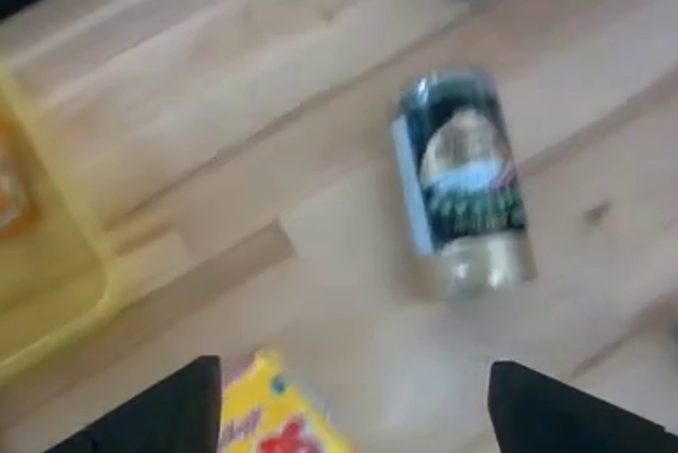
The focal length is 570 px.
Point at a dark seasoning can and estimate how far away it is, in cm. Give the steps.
Pixel: (465, 209)
Edge pixels: (438, 74), (481, 292)
Apparent span = √((481 - 438)² + (292 - 74)²) = 222 px
Real span ≈ 10.9 cm
Depth = focal length · real span / apparent span = 570 · 10.9 / 222 = 28.0 cm
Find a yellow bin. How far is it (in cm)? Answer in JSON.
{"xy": [14, 298], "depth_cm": 31.3}
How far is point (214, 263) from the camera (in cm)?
32.1
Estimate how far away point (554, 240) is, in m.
0.328
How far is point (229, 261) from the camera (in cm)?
32.1
